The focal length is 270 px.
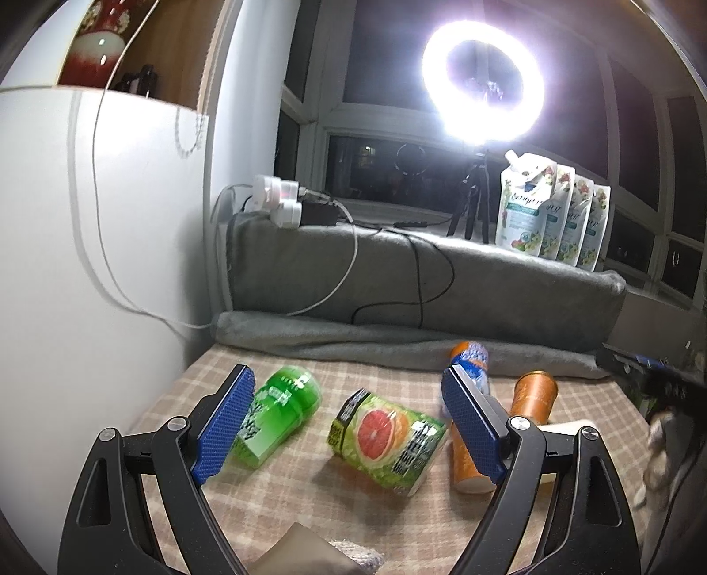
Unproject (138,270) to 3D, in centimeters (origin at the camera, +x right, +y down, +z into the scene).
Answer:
(-27.7, -3.1, 27.9)

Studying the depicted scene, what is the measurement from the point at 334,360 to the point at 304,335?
0.061m

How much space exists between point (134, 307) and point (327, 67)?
3.764ft

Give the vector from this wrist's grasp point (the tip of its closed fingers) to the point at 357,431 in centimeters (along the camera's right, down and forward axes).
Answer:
(0.8, 8.5, 8.5)

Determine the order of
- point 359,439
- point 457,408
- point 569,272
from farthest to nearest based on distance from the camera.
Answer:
point 569,272 → point 359,439 → point 457,408

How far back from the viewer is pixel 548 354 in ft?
1.243

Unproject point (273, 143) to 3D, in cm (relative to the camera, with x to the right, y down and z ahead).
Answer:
(-19.4, -38.9, 60.7)

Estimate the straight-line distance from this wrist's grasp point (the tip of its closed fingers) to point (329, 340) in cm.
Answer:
28.5

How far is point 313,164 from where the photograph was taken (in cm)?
101.9

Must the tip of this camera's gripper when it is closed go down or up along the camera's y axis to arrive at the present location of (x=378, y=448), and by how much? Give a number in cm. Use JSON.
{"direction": "down", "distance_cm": 9.4}

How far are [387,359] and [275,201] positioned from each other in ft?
0.955

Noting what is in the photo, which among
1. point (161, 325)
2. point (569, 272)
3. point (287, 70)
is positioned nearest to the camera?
point (161, 325)

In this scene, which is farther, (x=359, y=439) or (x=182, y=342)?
(x=182, y=342)

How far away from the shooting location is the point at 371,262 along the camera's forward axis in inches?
15.91

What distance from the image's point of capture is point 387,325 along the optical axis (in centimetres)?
43.2

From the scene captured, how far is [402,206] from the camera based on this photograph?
1101mm

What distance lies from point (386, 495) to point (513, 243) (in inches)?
19.85

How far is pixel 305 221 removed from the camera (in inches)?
15.88

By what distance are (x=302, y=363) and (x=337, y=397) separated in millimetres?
87

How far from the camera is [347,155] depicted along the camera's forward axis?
1.056m

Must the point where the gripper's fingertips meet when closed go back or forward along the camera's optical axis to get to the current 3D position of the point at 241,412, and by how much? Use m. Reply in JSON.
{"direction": "back", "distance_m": 0.035}

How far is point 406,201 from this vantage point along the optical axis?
110.6 cm

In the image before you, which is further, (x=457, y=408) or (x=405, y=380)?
(x=405, y=380)

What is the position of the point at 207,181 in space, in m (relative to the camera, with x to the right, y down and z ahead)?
(-0.240, -0.193, 0.393)

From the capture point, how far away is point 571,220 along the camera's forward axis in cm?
44.3

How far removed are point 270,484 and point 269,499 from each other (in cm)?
1.8

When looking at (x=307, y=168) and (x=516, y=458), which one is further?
(x=307, y=168)
